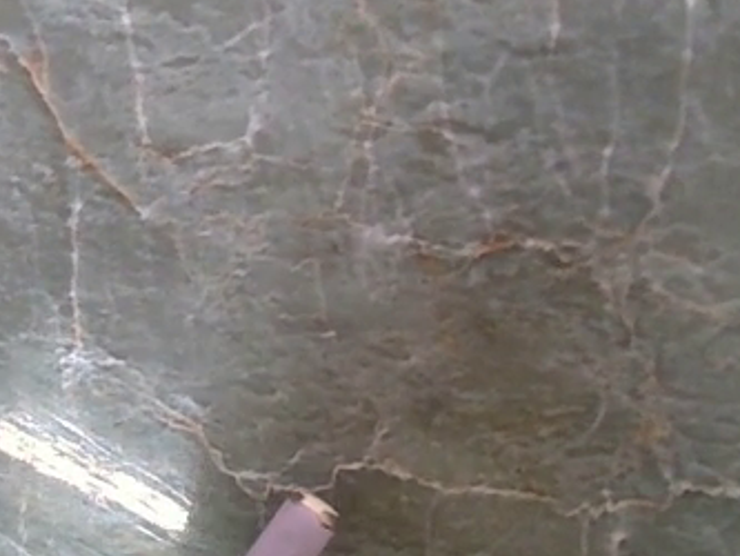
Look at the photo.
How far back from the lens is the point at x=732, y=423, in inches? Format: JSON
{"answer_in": 3.6}
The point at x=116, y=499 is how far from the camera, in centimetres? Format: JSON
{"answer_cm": 10.3}
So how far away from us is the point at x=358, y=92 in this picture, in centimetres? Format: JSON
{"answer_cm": 9.2}
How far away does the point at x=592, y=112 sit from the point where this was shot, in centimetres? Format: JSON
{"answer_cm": 8.9}
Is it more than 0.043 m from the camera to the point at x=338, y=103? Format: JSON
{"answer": true}
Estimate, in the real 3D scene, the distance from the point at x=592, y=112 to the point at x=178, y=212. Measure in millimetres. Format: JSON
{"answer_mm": 44}
